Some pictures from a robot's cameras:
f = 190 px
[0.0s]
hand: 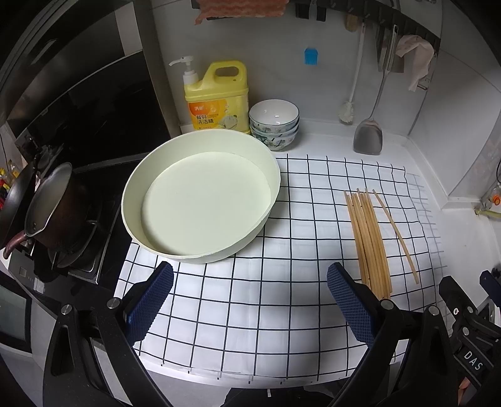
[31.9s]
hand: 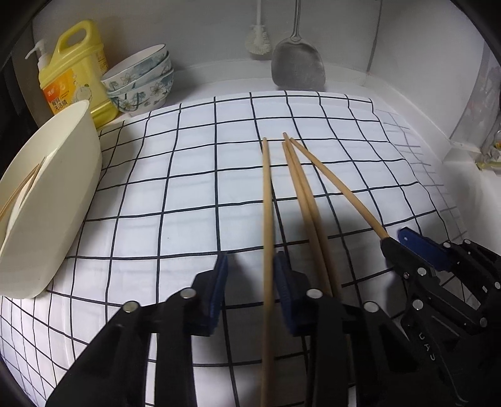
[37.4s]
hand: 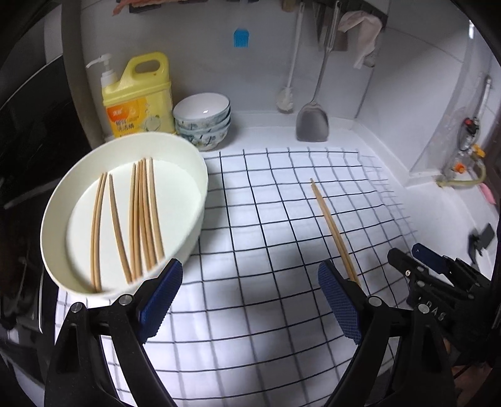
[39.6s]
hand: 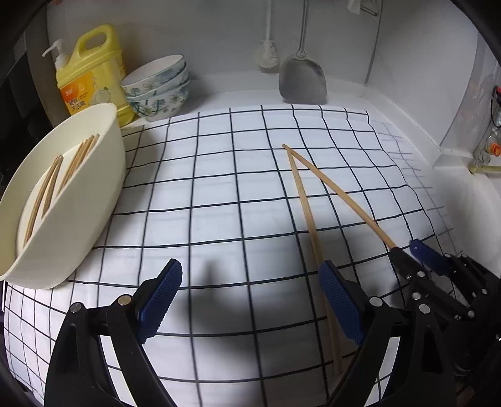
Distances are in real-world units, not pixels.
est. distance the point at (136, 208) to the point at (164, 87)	0.189 m
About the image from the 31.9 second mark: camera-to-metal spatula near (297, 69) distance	0.241 m
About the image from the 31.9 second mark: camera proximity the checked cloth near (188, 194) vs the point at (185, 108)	the checked cloth near (188, 194)
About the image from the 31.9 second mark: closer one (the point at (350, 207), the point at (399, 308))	the point at (399, 308)
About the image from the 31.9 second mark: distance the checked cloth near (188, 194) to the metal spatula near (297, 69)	0.260 m
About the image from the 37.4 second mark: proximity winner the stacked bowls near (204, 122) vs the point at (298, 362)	the point at (298, 362)
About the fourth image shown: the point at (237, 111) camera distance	0.258 m
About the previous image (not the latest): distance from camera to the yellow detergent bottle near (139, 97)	0.263 m
